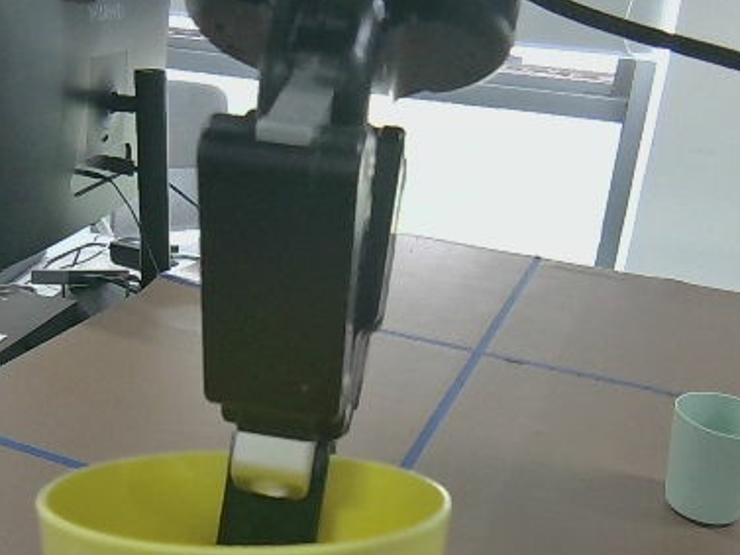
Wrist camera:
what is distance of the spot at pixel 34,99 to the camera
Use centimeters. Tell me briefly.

Maybe 102.8 cm.

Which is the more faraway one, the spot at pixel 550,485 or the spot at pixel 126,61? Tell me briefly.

My answer is the spot at pixel 126,61.

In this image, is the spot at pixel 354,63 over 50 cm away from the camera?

nope

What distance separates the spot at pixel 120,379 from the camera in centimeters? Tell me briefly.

Roughly 84.8 cm from the viewpoint.

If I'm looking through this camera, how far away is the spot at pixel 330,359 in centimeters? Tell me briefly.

Close to 21.0 cm.

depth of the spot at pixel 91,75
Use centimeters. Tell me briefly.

Close to 114.5 cm.

